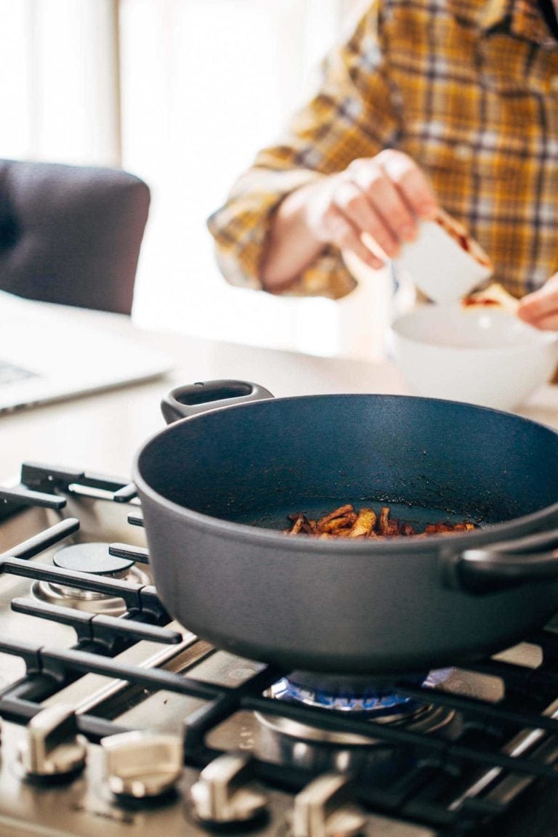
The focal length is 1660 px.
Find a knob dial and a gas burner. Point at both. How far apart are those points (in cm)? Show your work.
Knob dial: pixel (142, 763), depth ~ 78.2 cm
Gas burner: pixel (361, 708), depth ~ 85.7 cm
Gap in the image plane ~ 10.8 cm
Depth gap = 85.7 - 78.2 = 7.5 cm
Total distance = sqrt(gap in the image plane**2 + depth gap**2) = sqrt(10.8**2 + 7.5**2) = 13.1 cm
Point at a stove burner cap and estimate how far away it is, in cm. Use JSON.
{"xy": [90, 559], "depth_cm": 101.7}
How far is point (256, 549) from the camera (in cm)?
78.3
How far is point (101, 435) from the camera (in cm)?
133.1
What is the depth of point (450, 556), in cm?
76.5
